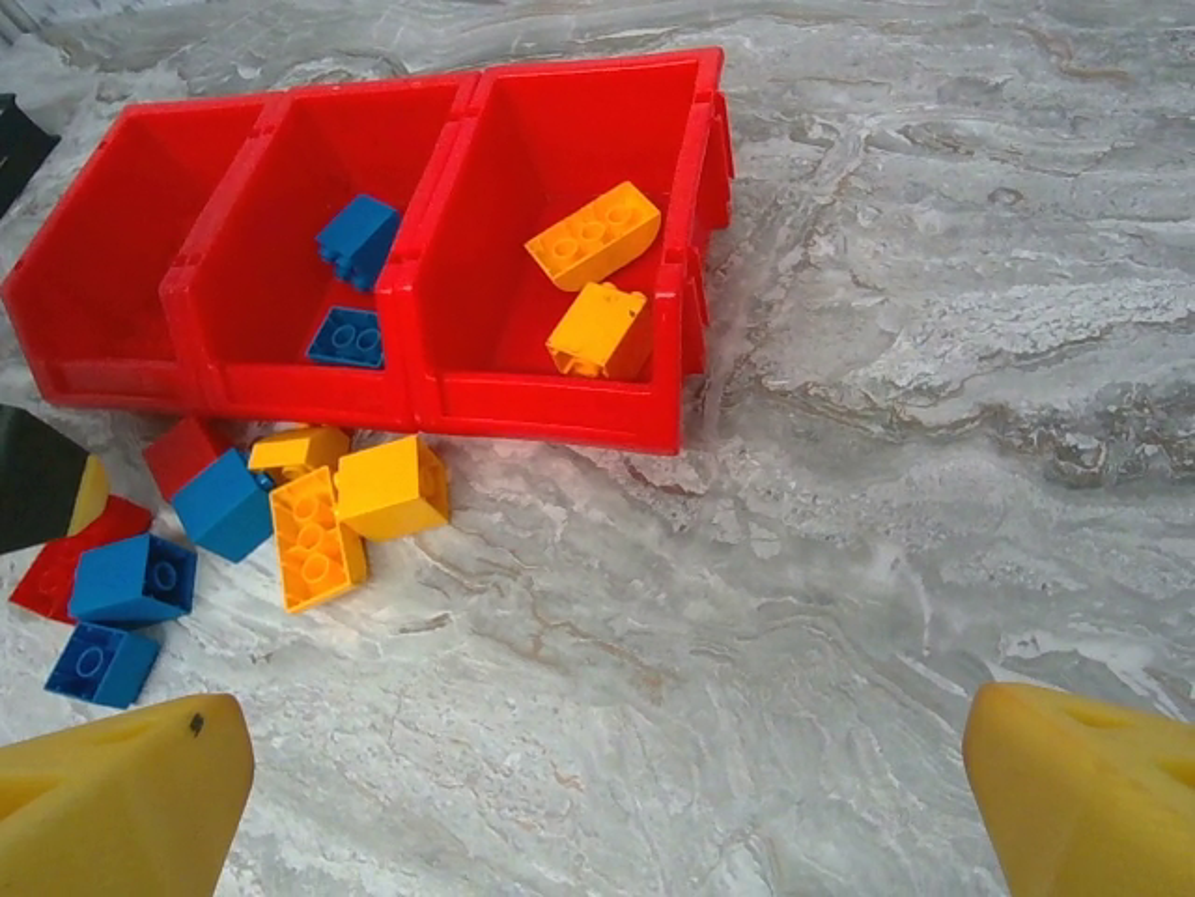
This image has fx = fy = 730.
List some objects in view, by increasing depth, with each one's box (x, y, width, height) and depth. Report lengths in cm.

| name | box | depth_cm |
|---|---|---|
| yellow toy block | [336, 435, 114, 105] | 31.5 |
| yellow toy block | [545, 284, 107, 95] | 32.1 |
| blue toy block | [45, 622, 116, 86] | 32.3 |
| yellow toy block | [269, 467, 99, 146] | 32.4 |
| blue toy block | [69, 534, 129, 94] | 32.7 |
| blue toy block | [174, 448, 99, 114] | 33.3 |
| yellow toy block | [248, 426, 103, 56] | 33.9 |
| red toy block | [0, 49, 734, 403] | 34.4 |
| red toy block | [144, 417, 88, 84] | 35.7 |
| yellow toy block | [525, 181, 136, 111] | 36.2 |
| red plastic bin | [162, 73, 314, 357] | 37.5 |
| red plastic bin | [379, 50, 351, 402] | 38.0 |
| blue toy block | [308, 306, 77, 62] | 38.2 |
| blue toy block | [317, 194, 84, 98] | 39.3 |
| red plastic bin | [4, 97, 259, 314] | 41.4 |

